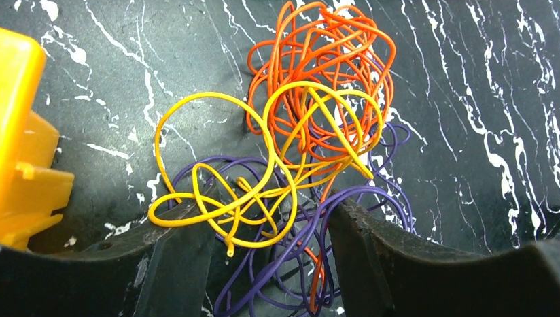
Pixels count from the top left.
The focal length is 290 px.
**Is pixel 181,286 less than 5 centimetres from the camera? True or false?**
false

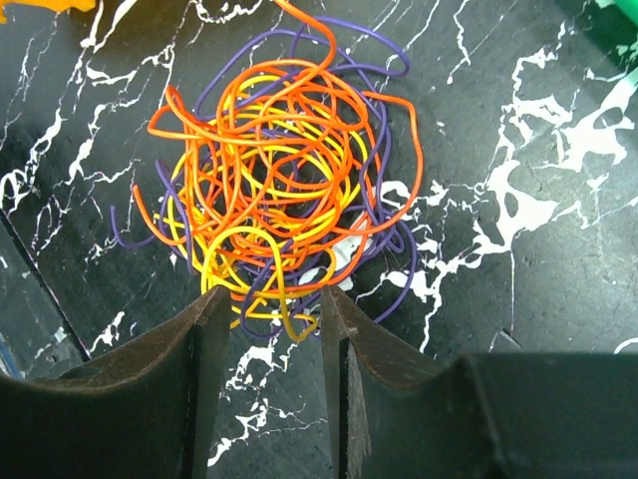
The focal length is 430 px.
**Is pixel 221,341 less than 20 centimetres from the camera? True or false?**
true

